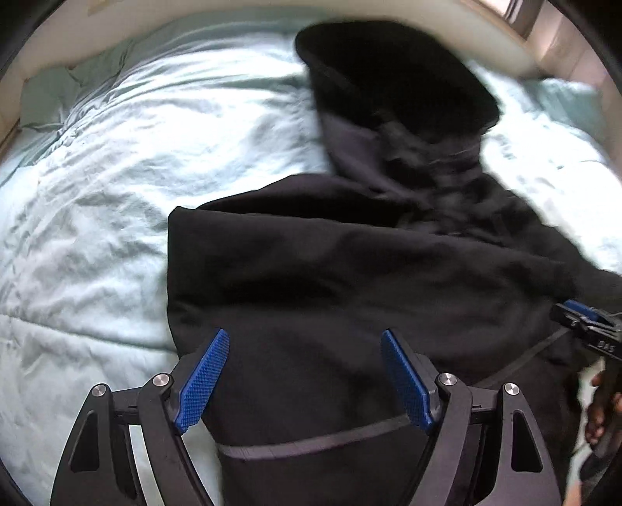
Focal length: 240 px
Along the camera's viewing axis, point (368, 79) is 0.19 m out.
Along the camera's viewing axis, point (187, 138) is 0.21 m out.
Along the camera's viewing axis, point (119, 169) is 0.19 m out.
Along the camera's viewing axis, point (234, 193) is 0.20 m out.
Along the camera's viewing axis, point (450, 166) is 0.21 m out.
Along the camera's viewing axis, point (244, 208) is 0.17 m out.
